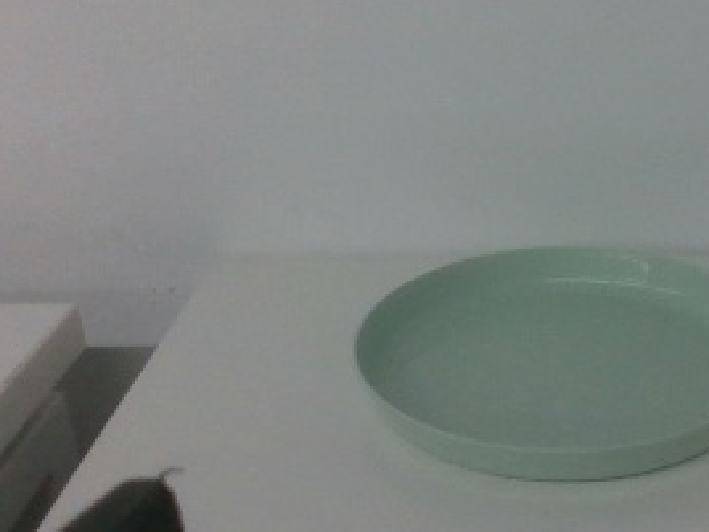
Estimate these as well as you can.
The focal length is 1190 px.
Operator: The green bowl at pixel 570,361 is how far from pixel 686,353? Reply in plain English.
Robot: The real-world distance between pixel 686,353 and the green bowl at pixel 570,361 is approximately 5.3 cm.
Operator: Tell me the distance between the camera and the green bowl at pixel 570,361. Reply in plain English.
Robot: In camera coordinates, the green bowl at pixel 570,361 has a depth of 53.1 cm.
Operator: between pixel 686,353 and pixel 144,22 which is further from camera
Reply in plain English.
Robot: Looking at pixel 686,353 and pixel 144,22, the one further back is pixel 144,22.
